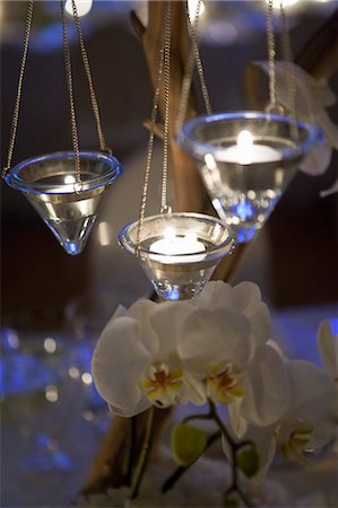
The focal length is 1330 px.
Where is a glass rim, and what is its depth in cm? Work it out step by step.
Pixel: (221, 117)
Edges: (180, 133), (323, 134)
Size in pixels = √((323 - 180)² + (134 - 133)²) = 143 px
Real size ≈ 9.6 cm
Depth = focal length × real size / size in pixels = 1330 × 9.6 / 143 = 89.3 cm
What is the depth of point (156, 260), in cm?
78.2
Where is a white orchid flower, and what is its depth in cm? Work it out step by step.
Pixel: (235, 353)
Edges: (209, 282), (261, 423)
Size in pixels = √((261 - 209)² + (423 - 282)²) = 150 px
Real size ≈ 8.9 cm
Depth = focal length × real size / size in pixels = 1330 × 8.9 / 150 = 78.9 cm
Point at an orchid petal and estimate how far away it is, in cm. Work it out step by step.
Pixel: (120, 362)
Edges: (119, 406), (121, 317)
Size in pixels = √((121 - 119)² + (406 - 317)²) = 89 px
Real size ≈ 5.5 cm
Depth = focal length × real size / size in pixels = 1330 × 5.5 / 89 = 82.2 cm
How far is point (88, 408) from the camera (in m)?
1.207
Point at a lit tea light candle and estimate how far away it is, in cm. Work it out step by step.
Pixel: (249, 151)
Edges: (224, 150), (279, 154)
Size in pixels = √((279 - 224)² + (154 - 150)²) = 55 px
Real size ≈ 3.7 cm
Depth = focal length × real size / size in pixels = 1330 × 3.7 / 55 = 89.5 cm
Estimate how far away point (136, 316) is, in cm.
81.3
